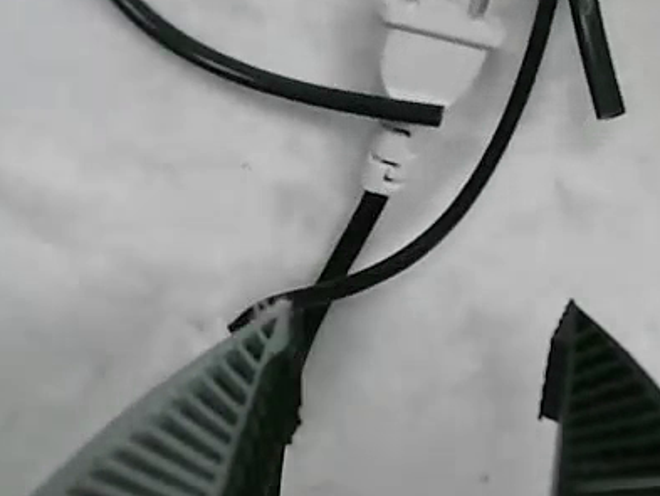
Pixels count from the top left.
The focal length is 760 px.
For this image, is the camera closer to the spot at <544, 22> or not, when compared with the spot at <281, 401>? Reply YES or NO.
NO.

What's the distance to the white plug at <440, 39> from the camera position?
0.133 metres.

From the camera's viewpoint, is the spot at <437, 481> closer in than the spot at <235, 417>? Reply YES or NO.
NO.

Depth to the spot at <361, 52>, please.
0.141 metres.

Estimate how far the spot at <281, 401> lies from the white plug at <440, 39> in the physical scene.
0.068 metres.

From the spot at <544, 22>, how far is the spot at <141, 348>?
0.108 metres.

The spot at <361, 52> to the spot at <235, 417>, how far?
0.073 metres.

